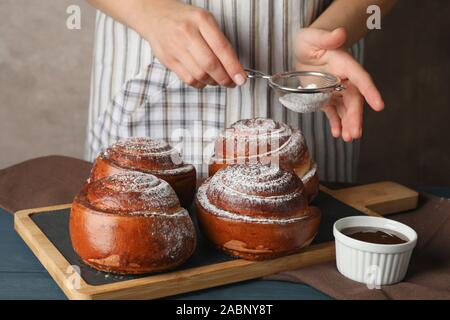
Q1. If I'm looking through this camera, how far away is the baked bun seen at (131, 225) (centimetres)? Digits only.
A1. 100.0

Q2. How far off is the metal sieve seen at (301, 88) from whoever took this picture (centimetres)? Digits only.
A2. 119.4

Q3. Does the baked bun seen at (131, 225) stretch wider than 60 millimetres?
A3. Yes.

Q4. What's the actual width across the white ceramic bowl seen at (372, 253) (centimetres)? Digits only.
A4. 6.5

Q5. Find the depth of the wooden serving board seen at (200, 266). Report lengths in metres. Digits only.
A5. 1.038

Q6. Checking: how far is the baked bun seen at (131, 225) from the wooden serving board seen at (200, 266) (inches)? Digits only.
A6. 3.1

